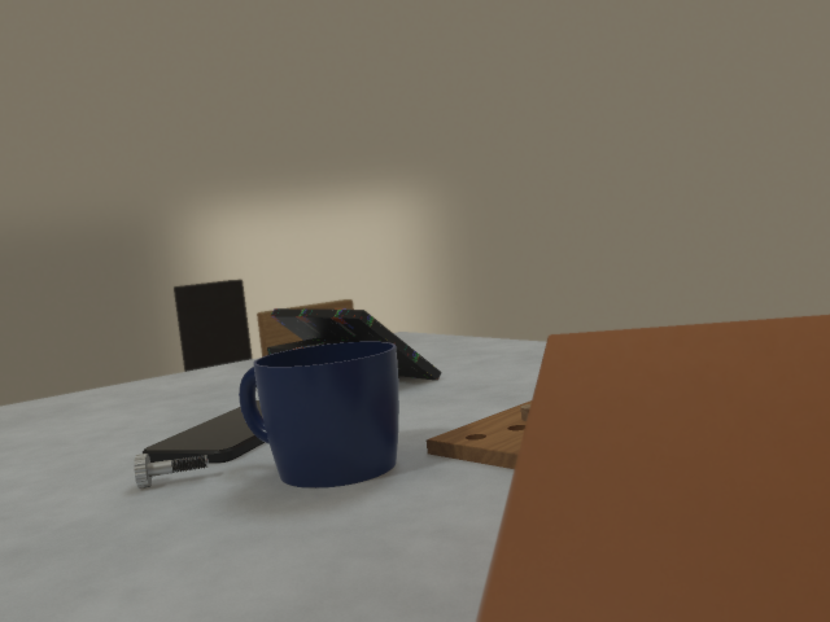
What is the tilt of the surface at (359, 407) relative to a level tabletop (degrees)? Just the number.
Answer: 86
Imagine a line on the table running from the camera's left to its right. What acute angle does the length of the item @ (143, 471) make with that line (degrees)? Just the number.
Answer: 11
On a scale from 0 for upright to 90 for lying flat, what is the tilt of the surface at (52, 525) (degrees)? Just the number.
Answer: 90
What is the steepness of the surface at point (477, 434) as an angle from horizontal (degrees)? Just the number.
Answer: 3
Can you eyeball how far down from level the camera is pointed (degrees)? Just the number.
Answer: 5
